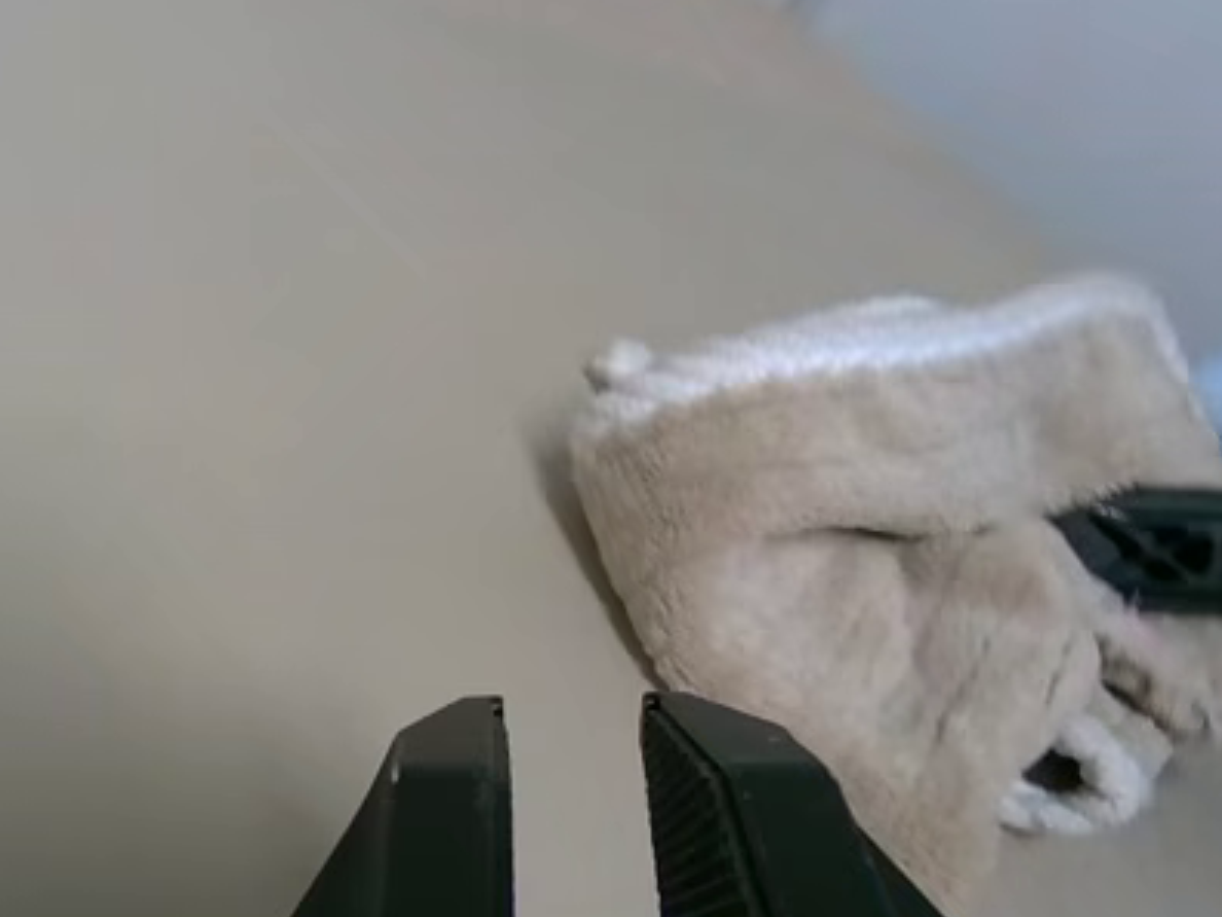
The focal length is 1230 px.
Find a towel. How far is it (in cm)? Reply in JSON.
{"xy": [822, 492], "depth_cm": 21.7}
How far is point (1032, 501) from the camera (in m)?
0.240
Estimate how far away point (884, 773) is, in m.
0.215
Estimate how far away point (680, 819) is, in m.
0.084
